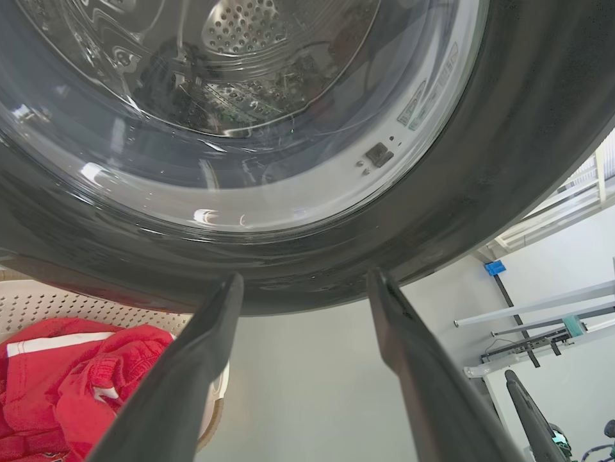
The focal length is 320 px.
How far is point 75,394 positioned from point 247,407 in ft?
1.062

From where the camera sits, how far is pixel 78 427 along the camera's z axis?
288mm

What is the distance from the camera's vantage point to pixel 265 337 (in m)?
0.654

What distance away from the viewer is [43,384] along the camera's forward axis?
0.310 meters

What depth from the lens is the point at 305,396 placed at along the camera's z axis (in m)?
0.648

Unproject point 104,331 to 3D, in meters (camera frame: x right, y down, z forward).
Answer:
(-0.250, 0.124, 0.386)

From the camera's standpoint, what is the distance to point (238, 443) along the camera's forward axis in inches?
19.91

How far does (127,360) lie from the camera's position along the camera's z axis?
0.346m

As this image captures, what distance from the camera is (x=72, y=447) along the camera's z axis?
0.288m

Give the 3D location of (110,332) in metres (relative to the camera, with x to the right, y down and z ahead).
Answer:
(-0.244, 0.126, 0.390)

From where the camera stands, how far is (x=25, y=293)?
1.083 feet

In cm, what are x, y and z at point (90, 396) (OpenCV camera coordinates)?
(-20.4, 15.5, 29.3)

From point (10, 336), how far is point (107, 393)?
152mm

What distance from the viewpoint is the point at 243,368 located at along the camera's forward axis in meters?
0.581
